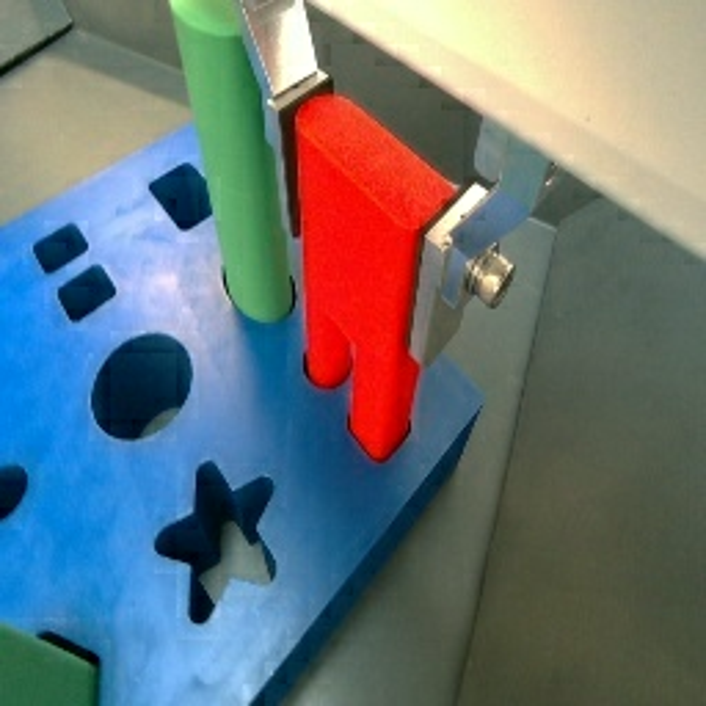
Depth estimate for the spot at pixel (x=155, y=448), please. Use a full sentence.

From where the picture was taken, the spot at pixel (x=155, y=448) is about 17.2 cm away.

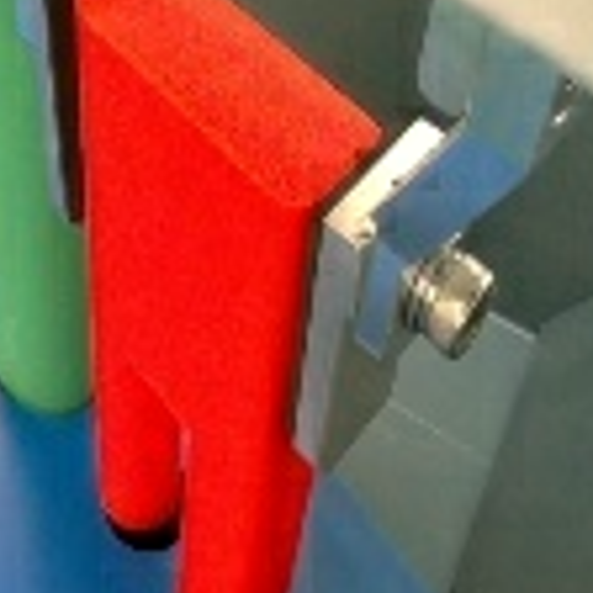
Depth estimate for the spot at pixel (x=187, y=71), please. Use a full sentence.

From where the picture was taken, the spot at pixel (x=187, y=71) is about 11.8 cm away.

